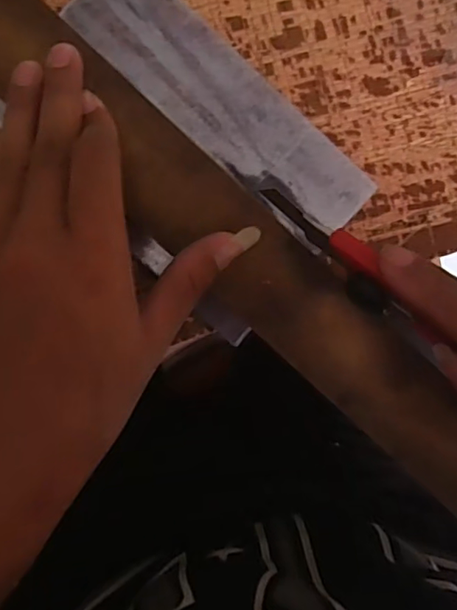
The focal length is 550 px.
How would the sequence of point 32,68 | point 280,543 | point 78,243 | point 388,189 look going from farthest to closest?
point 280,543 → point 388,189 → point 32,68 → point 78,243

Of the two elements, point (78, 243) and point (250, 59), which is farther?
point (250, 59)

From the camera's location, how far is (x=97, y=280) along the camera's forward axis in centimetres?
21.4

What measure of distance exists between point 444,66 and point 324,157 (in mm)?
79

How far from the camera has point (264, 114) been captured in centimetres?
26.0

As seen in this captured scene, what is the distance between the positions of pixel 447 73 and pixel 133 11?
0.160m

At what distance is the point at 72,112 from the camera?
0.237m

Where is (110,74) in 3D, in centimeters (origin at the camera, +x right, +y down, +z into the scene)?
(-5.7, -11.1, 25.5)

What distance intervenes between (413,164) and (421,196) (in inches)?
0.65

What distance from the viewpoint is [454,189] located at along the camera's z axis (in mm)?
275

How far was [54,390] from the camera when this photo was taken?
0.694ft

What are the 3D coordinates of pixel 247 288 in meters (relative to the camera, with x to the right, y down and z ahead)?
(0.009, -0.009, 0.269)

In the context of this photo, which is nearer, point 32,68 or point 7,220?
point 7,220

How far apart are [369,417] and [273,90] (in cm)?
16.7

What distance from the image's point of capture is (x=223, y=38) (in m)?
0.259

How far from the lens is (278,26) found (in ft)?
0.853

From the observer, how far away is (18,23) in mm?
247

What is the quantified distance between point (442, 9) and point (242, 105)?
114mm

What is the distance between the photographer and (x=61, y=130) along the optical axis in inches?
9.07

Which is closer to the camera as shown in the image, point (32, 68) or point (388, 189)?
point (32, 68)

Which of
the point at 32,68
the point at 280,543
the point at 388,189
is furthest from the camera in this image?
the point at 280,543

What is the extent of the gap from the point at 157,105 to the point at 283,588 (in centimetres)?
26.0

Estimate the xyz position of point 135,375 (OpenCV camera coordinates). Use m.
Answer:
(-0.038, 0.027, 0.231)
